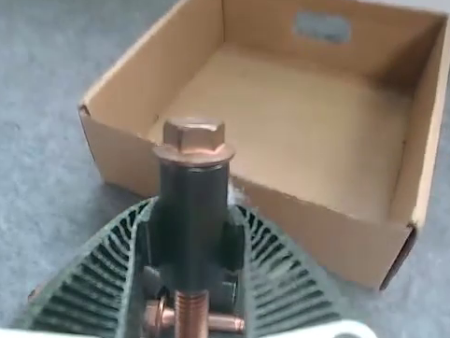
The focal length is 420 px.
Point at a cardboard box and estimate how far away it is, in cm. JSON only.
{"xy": [325, 84], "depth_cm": 36.4}
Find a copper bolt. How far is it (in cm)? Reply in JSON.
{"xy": [190, 306], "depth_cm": 12.2}
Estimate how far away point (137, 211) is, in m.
0.115
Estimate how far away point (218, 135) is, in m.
0.111
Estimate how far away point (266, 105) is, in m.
0.345
